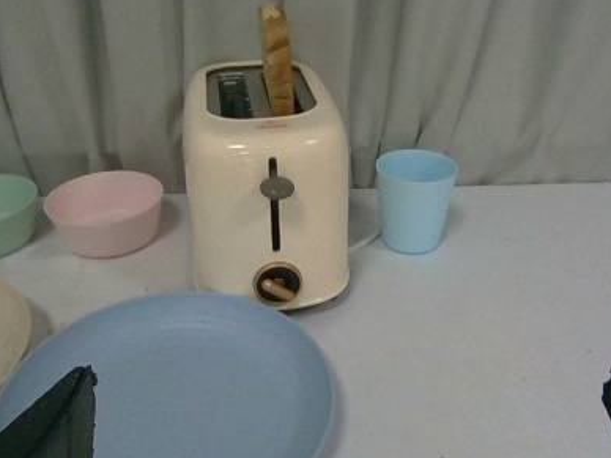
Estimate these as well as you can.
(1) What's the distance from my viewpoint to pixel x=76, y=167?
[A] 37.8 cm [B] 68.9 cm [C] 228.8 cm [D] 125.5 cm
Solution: B
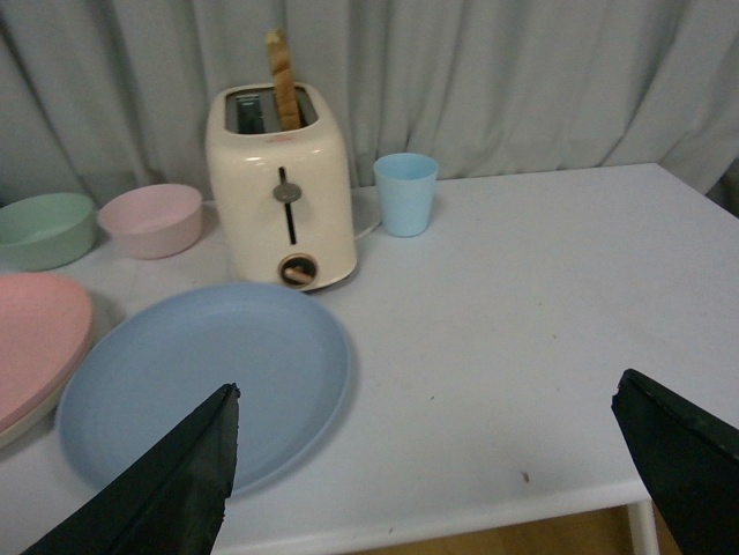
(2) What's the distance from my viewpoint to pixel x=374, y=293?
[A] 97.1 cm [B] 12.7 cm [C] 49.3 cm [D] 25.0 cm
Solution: C
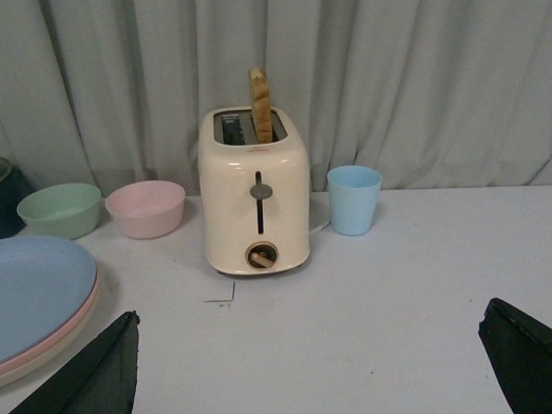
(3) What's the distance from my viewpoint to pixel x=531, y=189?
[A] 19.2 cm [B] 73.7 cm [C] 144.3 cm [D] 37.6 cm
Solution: B
